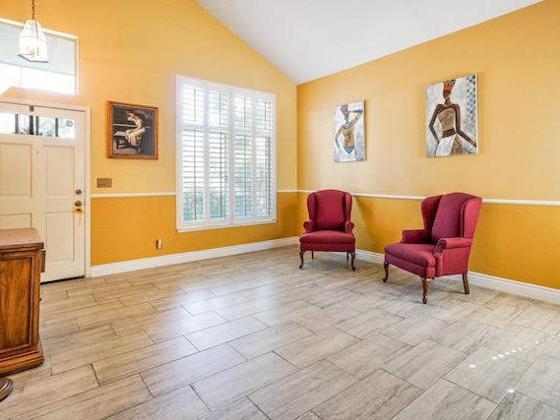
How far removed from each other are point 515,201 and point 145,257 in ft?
15.1

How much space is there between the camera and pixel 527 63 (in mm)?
3402

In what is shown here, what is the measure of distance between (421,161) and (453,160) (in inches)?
16.3

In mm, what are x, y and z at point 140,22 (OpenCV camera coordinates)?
(-1850, -2495, 4562)

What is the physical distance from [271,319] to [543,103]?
3.39m

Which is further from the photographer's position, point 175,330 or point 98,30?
point 98,30

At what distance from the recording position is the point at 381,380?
2054mm

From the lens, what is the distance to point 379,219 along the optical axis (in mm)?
4957

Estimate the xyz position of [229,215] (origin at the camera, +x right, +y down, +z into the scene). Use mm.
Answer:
(-810, 96, 5537)

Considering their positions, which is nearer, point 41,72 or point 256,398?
point 256,398

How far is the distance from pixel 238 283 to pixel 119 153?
2.30 m

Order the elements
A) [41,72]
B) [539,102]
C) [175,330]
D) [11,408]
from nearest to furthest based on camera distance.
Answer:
[11,408], [175,330], [539,102], [41,72]

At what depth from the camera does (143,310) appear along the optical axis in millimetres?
3241

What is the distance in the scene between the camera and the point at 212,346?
8.26 ft

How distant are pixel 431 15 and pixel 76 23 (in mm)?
4185

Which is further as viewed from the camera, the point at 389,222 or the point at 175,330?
the point at 389,222

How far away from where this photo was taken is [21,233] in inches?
104

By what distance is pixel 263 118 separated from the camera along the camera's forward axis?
5893mm

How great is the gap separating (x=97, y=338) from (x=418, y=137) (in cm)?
414

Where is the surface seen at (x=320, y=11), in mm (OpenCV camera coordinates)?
(525, -2570, 4377)

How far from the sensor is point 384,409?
70.3 inches

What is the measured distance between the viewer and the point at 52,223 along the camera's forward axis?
411 centimetres

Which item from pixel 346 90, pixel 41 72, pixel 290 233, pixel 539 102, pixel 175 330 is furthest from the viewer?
pixel 290 233
